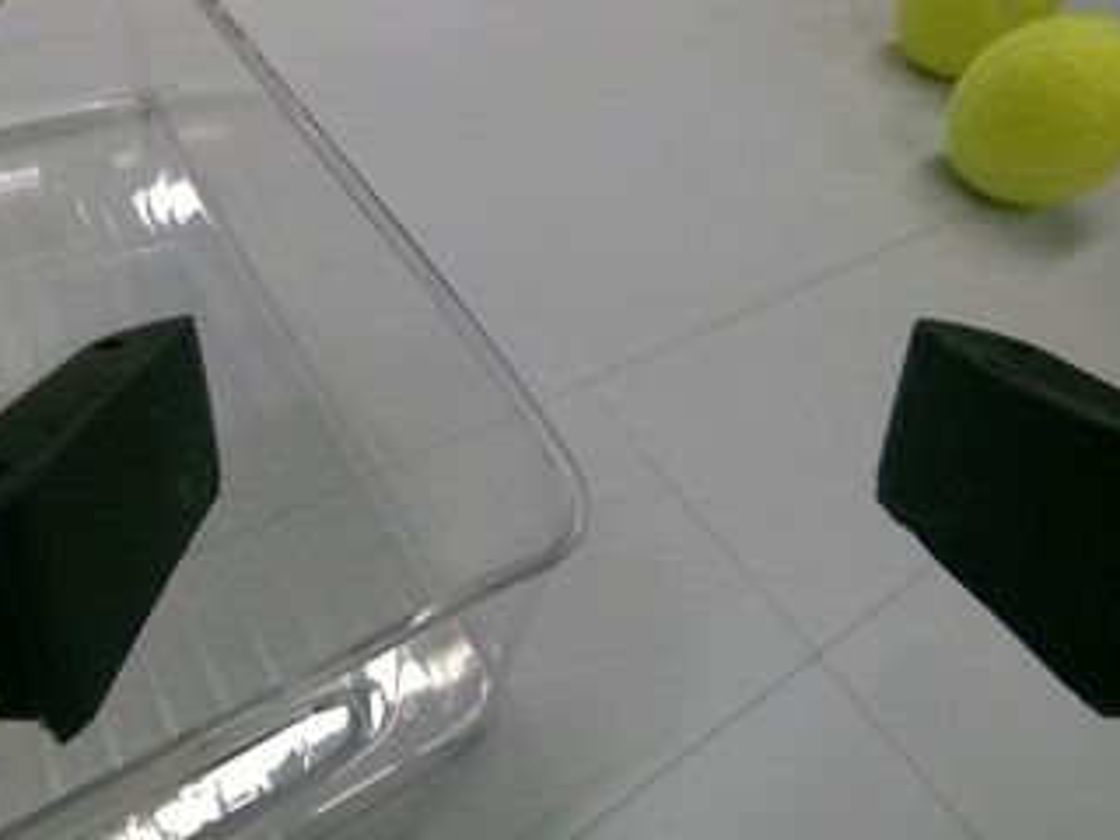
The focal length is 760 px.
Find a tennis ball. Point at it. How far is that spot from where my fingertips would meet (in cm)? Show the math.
Where the fingertips would meet: pixel (533, 387), depth: about 10.8 cm
Tennis ball: pixel (1058, 92), depth: about 26.0 cm
Ahead = object depth - fingertip depth = 26.0 - 10.8 = 15.2 cm
Right of the fingertips: about 18.8 cm
Down from the fingertips: about -10.9 cm
Distance = sqrt(ahead^2 + right^2 + down^2) = sqrt(15.2^2 + 18.8^2 + (-10.9)^2) = 26.5 cm
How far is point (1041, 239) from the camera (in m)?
0.294
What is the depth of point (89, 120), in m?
0.263
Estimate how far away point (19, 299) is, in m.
0.207
